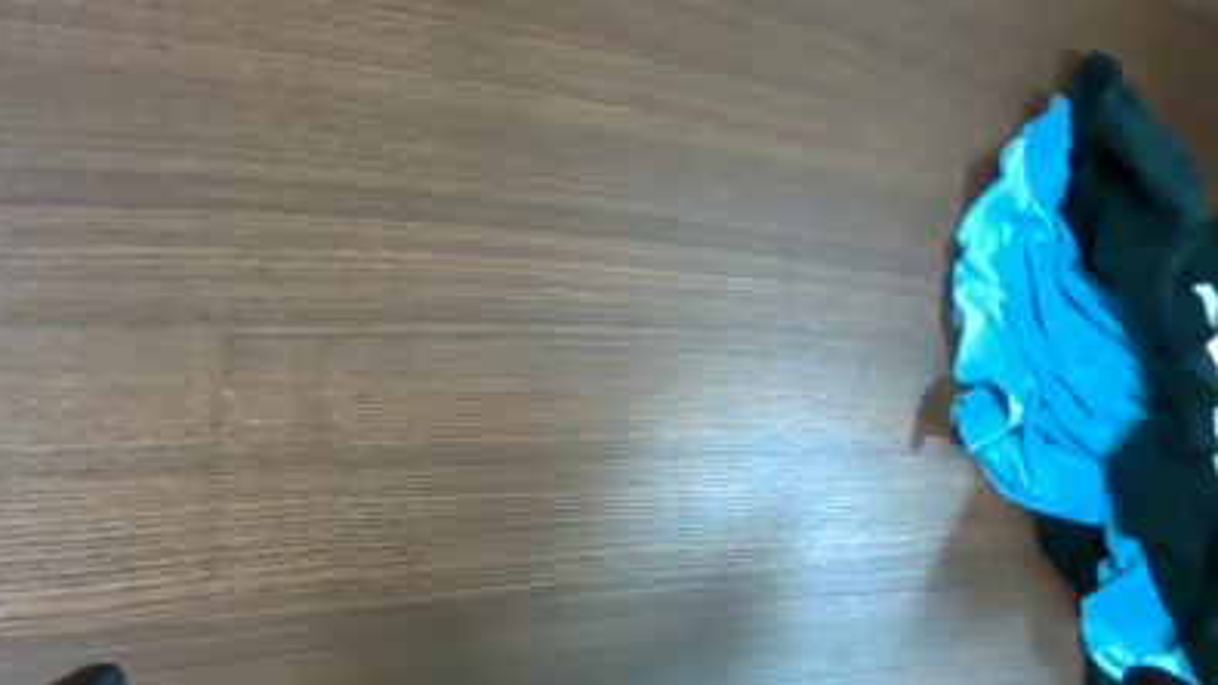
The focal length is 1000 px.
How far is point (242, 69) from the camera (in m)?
0.38
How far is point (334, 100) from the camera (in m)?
0.40
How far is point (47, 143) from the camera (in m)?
0.35
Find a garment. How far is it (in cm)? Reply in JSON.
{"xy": [1049, 402], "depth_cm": 56.9}
